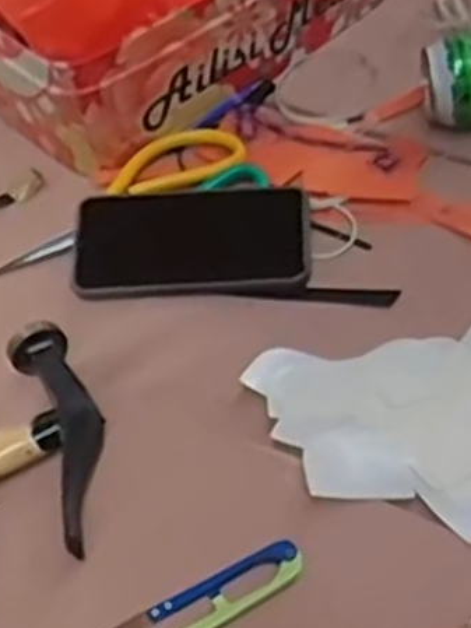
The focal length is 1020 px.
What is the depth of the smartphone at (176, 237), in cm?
68.5
